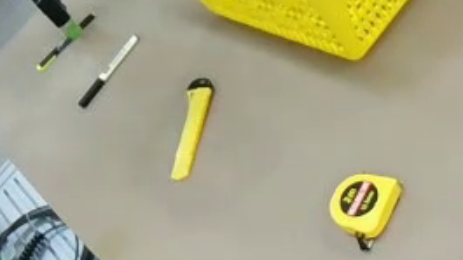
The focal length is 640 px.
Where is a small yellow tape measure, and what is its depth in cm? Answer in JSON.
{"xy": [364, 201], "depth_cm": 58.4}
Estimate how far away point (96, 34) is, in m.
1.12
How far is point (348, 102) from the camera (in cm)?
73.3
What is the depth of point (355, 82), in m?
0.74
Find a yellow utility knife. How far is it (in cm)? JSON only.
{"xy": [200, 91], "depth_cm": 81.9}
